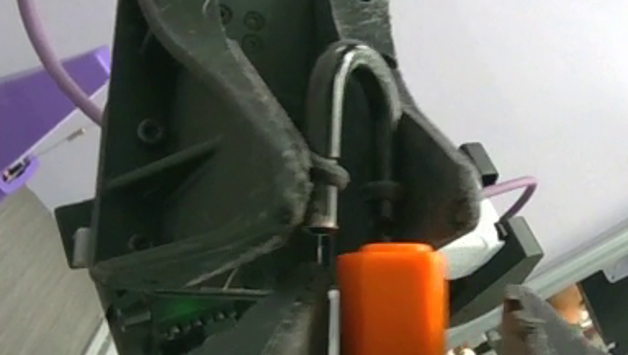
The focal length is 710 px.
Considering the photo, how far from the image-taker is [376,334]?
11.4 cm

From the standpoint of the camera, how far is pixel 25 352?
675mm

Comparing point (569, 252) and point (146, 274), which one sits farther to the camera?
point (569, 252)

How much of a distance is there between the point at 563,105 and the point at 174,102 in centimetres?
72.1

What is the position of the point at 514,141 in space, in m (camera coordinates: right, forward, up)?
(0.246, 0.842, 0.044)

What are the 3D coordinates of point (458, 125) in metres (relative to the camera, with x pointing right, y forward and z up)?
(0.175, 0.836, 0.063)

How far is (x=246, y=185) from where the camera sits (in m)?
0.139

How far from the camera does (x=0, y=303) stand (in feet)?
2.246

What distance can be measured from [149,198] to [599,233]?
0.814 m

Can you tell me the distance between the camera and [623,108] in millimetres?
825

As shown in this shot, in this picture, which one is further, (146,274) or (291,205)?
(146,274)

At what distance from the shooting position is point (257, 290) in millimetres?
201

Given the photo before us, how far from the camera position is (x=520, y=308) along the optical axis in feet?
0.373

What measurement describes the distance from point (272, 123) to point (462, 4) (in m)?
0.701

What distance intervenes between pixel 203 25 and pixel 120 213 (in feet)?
0.165

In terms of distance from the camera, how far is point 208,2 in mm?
194

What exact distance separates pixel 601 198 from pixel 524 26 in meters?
0.248

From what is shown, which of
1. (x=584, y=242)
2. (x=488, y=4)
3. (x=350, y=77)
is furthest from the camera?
(x=584, y=242)

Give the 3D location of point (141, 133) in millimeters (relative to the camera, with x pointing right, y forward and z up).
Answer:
(-43, 190, 11)

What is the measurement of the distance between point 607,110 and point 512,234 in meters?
0.462

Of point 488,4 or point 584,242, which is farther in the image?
point 584,242

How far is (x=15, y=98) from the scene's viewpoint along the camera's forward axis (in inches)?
25.37

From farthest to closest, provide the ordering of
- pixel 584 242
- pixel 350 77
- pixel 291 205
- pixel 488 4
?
pixel 584 242, pixel 488 4, pixel 350 77, pixel 291 205
